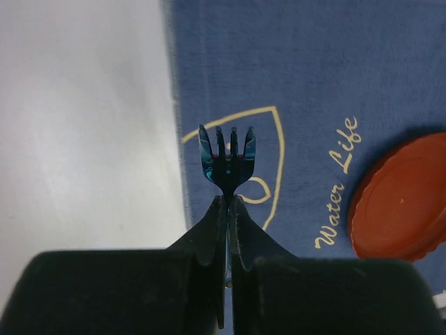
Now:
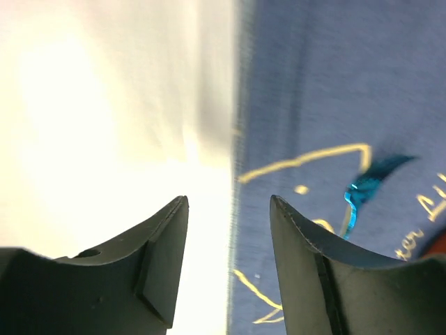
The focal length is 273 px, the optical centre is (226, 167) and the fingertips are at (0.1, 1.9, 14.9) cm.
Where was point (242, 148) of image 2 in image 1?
[179, 113]
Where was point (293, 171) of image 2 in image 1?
[222, 130]
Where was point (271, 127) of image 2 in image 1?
[197, 94]
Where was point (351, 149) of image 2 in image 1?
[262, 110]
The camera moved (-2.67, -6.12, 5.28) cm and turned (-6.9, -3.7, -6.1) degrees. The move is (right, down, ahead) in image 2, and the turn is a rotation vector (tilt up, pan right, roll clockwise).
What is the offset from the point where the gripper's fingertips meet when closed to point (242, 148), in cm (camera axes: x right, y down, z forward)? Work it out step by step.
Same point in image 1: (179, 113)
Lens distortion: small
Without the rotation = (179, 113) rotated by (6.9, 3.7, 6.1) degrees = (204, 75)
Disparity in y = 75 - 148 = -73 px
Pixels from centre = 75 - 167 = -92 px
Depth = (focal length * move down - pixels from centre * move ahead) / disparity = (273 * (-6.12) - (-92) * 5.28) / (-73) = (-1670.76 - (-485.76)) / (-73) = -1185 / (-73) = 16.2 cm
Right of the camera = (x - centre x) * depth / focal length = (242 - 226) * 16.2 / 273 = 0.9 cm
Down from the camera = (y - centre y) * depth / focal length = (148 - 167) * 16.2 / 273 = -1.1 cm
Offset = (right, down, depth) - fingertips = (0.9, -1.1, 16.2) - (0.1, 1.9, 14.9) = (0.8, -3.0, 1.3) cm
Between the fingers? no
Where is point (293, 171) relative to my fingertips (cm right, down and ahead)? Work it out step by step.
Same point in image 1: (222, 130)
Lens distortion: small
Without the rotation = (222, 130) rotated by (6.9, 3.7, 6.1) degrees = (246, 96)
Disparity in y = 96 - 171 = -75 px
Pixels from centre = 96 - 167 = -71 px
Depth = (focal length * move down - pixels from centre * move ahead) / disparity = (273 * (-6.12) - (-71) * 5.28) / (-75) = (-1670.76 - (-374.88)) / (-75) = -1295.88 / (-75) = 17.3 cm
Right of the camera = (x - centre x) * depth / focal length = (293 - 226) * 17.3 / 273 = 4.2 cm
Down from the camera = (y - centre y) * depth / focal length = (171 - 167) * 17.3 / 273 = 0.3 cm
Offset = (right, down, depth) - fingertips = (4.2, 0.3, 17.3) - (0.1, 1.9, 14.9) = (4.1, -1.6, 2.4) cm
Between the fingers? no
